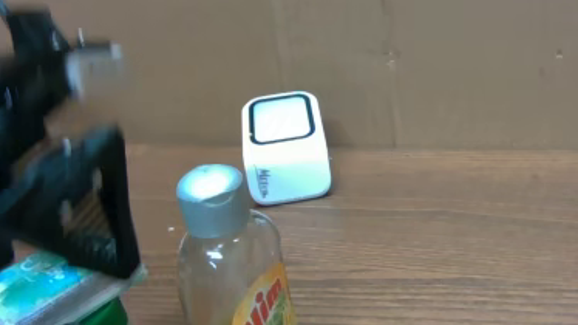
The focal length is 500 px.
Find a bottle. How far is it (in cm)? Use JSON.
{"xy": [235, 299], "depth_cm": 23.9}
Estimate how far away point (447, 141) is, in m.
0.640
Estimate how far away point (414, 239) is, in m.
0.461
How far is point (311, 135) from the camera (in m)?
0.548
